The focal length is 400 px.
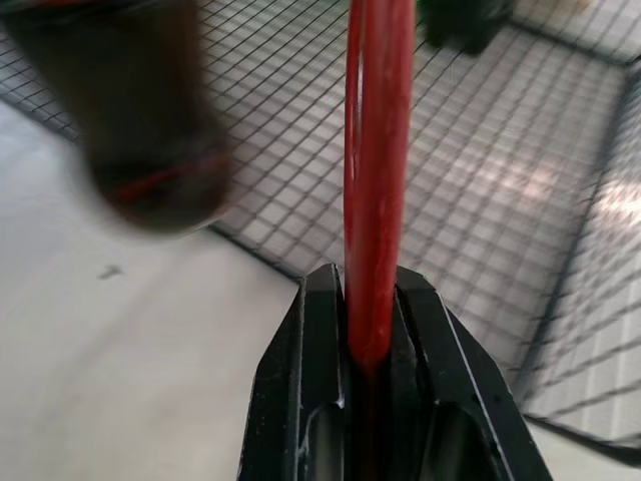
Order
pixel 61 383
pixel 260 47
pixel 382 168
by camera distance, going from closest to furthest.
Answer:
pixel 382 168 → pixel 61 383 → pixel 260 47

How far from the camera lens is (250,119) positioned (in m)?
0.243

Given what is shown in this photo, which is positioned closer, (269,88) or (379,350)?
(379,350)

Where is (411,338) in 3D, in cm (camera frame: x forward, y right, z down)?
(6.6, 1.6, 1.6)

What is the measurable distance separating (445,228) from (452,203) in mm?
18

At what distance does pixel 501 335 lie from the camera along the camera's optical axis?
17.8 cm

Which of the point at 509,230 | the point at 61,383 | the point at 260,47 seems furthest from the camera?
the point at 260,47

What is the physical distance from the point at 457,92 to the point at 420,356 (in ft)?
0.802

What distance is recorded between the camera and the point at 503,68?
0.900 ft

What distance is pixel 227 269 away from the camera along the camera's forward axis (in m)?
0.190

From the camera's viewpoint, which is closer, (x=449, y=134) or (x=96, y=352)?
(x=96, y=352)

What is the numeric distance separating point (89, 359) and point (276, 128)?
0.515 feet

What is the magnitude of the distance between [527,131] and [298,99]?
0.476 feet

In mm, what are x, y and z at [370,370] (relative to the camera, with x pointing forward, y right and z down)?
(62, 8, 20)

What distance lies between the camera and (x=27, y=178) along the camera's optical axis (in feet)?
0.698

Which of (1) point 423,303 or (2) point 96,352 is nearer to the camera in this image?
(1) point 423,303

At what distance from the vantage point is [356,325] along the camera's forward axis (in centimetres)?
6.1

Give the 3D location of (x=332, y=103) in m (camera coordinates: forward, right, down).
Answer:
(0.253, 0.010, -0.087)

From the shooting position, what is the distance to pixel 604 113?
257 mm

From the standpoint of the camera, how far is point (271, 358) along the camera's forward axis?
6.3 centimetres

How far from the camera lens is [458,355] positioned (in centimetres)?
6.1

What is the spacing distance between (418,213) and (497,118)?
0.096m

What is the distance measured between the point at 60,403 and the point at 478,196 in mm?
220
